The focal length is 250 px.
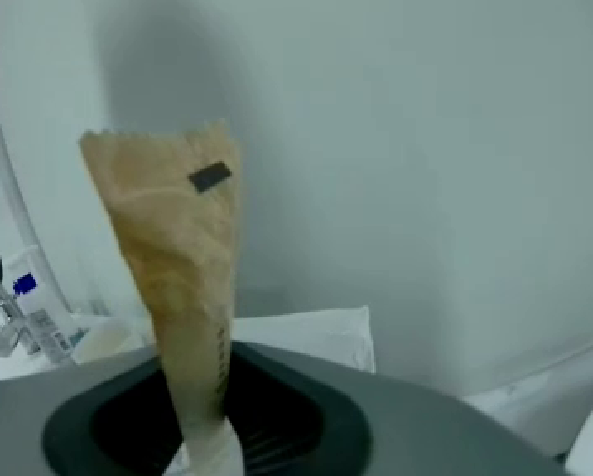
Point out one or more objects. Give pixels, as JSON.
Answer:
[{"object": "paper-wrapped toothbrush", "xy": [171, 246]}]

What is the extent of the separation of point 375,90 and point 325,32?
0.09 metres

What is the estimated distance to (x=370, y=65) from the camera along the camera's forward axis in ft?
0.83

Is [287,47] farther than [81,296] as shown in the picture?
No

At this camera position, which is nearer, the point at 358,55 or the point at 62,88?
the point at 358,55

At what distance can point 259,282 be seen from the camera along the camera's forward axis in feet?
1.24

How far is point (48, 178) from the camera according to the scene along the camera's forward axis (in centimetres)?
35.9

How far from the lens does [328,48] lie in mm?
250

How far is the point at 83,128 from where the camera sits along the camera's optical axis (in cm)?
31.0

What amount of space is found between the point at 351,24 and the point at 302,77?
8.5cm

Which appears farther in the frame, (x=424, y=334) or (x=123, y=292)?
(x=123, y=292)

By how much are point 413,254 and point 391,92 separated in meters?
0.20

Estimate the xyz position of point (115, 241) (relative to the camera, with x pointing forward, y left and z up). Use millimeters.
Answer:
(390, 337, -11)

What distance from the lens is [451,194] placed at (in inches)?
11.83

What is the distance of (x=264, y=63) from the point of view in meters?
0.26

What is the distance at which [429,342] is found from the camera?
1.270ft

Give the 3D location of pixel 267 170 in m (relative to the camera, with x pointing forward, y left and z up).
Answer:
(0.314, 0.035, 0.087)

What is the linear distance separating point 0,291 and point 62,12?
0.52 m
